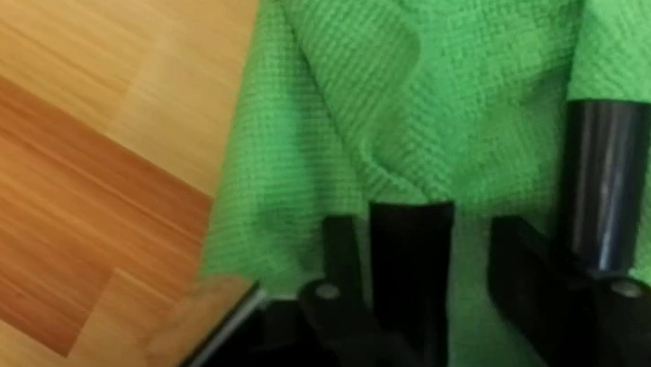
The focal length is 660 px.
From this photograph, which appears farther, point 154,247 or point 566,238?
point 154,247

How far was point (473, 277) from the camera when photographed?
172mm

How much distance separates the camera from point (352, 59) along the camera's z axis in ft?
0.528

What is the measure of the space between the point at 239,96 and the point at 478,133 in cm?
6.3

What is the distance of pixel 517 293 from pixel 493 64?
0.188ft

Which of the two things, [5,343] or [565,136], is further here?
[5,343]

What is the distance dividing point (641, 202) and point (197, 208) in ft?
0.364

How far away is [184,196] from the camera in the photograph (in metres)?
0.181

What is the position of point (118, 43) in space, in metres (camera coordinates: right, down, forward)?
(-0.056, -0.038, 0.179)

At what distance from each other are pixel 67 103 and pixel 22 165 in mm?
22

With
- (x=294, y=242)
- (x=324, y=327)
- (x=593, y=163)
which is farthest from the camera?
(x=294, y=242)

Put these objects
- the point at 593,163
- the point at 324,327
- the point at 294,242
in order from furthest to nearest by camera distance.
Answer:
the point at 294,242 → the point at 593,163 → the point at 324,327

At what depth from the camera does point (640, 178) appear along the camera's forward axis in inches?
5.88

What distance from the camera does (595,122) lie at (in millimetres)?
149

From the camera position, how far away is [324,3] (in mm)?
160

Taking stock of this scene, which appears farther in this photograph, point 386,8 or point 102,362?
point 102,362

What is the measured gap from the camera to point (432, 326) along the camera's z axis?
16.1cm

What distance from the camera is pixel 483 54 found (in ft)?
0.549

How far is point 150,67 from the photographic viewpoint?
0.586ft

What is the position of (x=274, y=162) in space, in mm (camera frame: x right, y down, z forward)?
(-13, -5, 168)

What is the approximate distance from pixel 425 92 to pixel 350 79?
0.060 ft

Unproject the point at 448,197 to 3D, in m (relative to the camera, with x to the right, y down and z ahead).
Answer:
(0.031, 0.003, 0.166)
